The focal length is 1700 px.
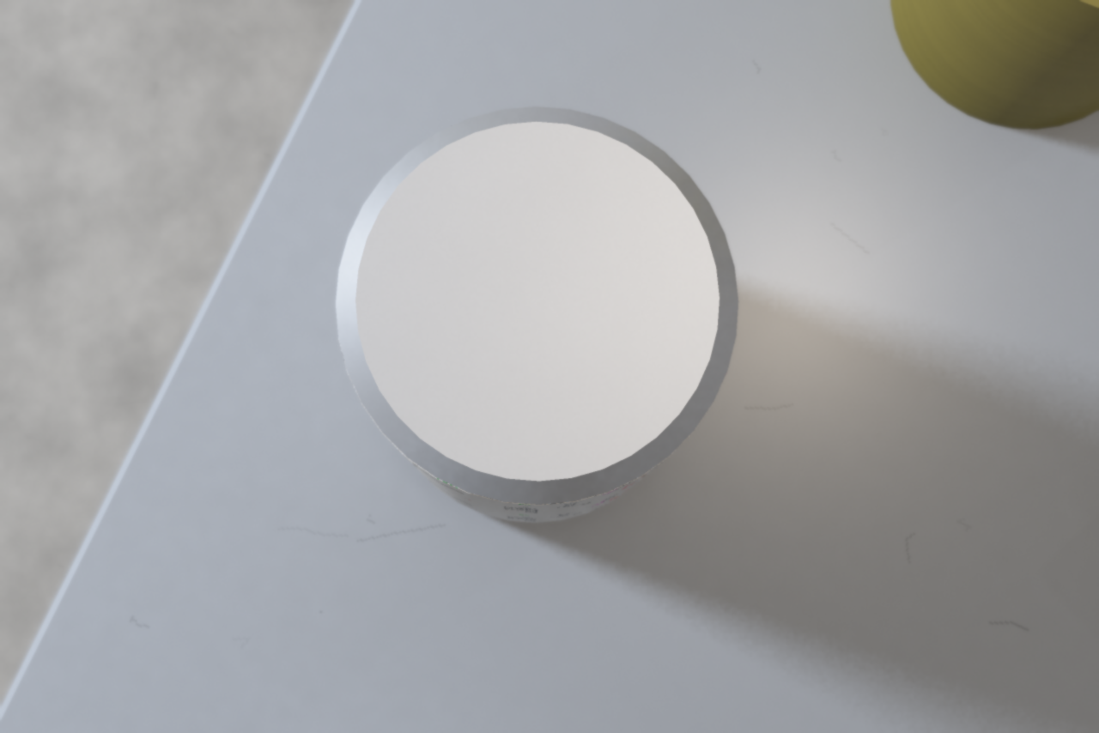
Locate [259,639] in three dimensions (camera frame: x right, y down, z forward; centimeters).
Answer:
(-7.0, 6.6, 40.8)

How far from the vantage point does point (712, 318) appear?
308mm

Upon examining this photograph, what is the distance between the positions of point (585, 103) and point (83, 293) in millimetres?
952

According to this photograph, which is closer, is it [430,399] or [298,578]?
[430,399]

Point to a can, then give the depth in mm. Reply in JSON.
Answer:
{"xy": [537, 310], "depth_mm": 307}

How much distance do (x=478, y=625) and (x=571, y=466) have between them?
0.116 m

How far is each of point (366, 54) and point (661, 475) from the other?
0.129 meters

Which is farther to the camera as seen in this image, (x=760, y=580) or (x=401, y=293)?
(x=760, y=580)

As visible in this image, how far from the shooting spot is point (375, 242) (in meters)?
0.308

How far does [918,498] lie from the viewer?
0.414 metres

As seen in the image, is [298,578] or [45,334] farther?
[45,334]

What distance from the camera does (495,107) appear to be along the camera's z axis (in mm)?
425

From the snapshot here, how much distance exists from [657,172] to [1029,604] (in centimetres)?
16.8

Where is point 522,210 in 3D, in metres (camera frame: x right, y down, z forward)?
(-0.005, -0.028, 0.310)

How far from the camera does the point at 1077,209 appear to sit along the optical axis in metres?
0.424

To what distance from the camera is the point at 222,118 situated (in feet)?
4.338

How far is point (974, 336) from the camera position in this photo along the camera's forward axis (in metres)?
0.420

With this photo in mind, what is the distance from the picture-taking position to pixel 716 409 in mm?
416
